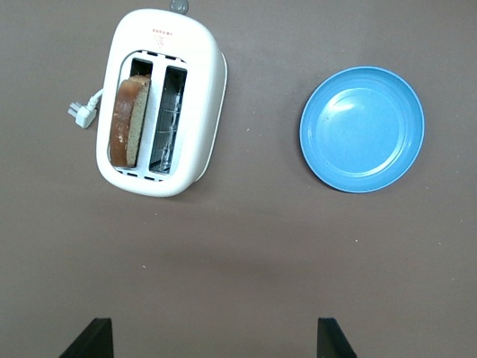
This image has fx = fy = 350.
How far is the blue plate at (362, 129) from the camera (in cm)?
54.9
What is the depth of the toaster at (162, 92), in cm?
41.1
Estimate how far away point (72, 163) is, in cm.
59.1
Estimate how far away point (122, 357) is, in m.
0.660
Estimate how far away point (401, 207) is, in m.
0.595
